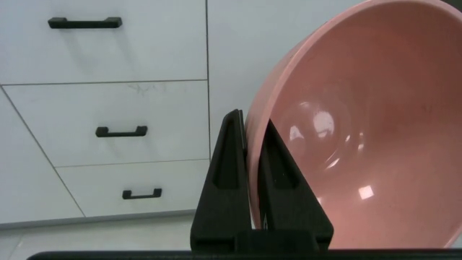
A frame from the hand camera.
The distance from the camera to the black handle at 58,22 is 0.363 m.
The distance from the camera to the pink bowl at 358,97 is 0.166 m.
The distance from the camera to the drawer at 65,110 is 0.478 m.
